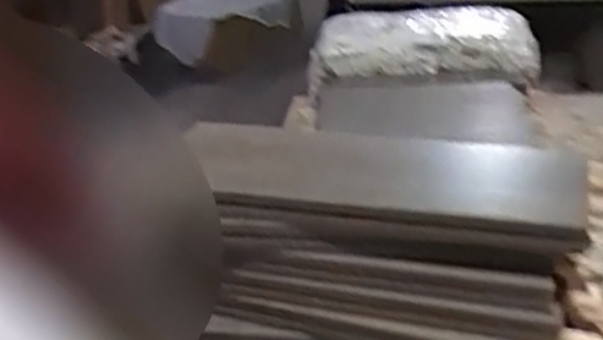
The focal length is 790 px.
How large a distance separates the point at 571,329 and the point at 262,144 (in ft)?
0.576

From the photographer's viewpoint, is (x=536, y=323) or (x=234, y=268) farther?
(x=234, y=268)

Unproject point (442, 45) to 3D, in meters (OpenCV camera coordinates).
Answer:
(0.160, -0.142, 0.892)

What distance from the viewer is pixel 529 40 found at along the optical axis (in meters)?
0.898

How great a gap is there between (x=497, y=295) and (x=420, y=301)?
0.116ft

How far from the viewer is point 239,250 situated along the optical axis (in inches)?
15.12

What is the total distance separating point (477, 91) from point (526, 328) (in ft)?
1.723

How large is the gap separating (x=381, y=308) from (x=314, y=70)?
58.5cm

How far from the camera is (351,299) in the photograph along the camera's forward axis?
0.372 m

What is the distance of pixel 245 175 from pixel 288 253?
4.3 centimetres

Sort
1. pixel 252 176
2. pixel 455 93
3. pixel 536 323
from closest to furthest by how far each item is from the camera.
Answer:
1. pixel 536 323
2. pixel 252 176
3. pixel 455 93

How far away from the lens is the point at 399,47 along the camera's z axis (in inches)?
35.64

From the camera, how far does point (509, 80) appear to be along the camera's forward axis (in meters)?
0.850

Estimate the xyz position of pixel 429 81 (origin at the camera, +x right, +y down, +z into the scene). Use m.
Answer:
(0.142, -0.098, 0.865)

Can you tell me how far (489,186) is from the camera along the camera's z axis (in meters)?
0.348

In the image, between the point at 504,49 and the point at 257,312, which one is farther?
the point at 504,49

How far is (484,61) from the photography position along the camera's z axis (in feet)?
2.855

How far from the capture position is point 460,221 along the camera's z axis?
0.334m

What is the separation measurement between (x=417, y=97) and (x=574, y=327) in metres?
0.519

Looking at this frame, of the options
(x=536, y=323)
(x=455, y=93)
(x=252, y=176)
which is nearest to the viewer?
(x=536, y=323)

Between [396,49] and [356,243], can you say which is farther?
[396,49]

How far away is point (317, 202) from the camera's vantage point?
0.353 m

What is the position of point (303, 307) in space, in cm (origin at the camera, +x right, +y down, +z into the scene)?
(0.1, 6.7, 38.4)
